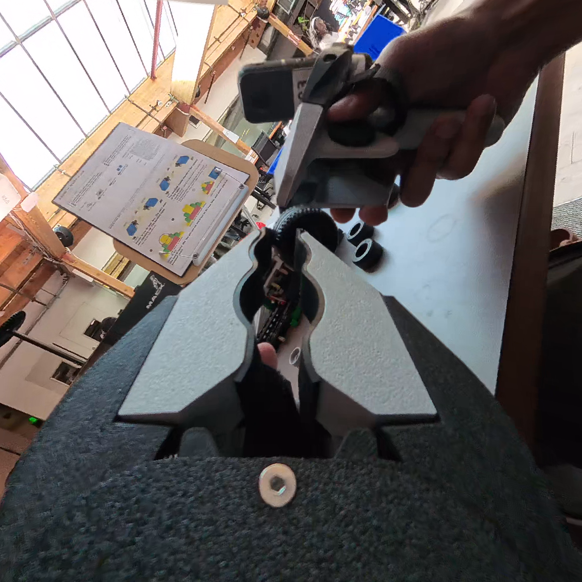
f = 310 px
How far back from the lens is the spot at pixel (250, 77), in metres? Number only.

0.242

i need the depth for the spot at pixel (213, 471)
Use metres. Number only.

0.054

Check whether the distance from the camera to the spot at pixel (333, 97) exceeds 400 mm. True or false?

false

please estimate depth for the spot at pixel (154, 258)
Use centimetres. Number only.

68.7

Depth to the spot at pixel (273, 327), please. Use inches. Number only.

15.7

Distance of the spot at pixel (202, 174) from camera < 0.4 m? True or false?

false

